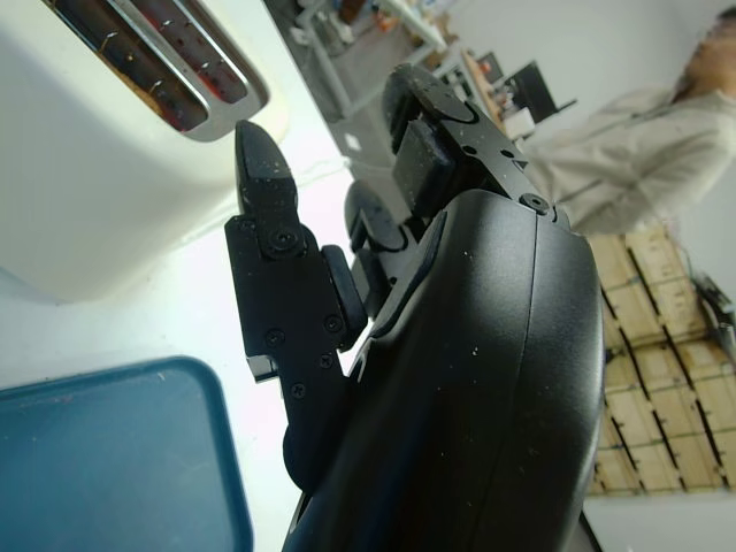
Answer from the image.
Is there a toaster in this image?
Yes

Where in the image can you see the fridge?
I can't tell, because I don't see any fridge.

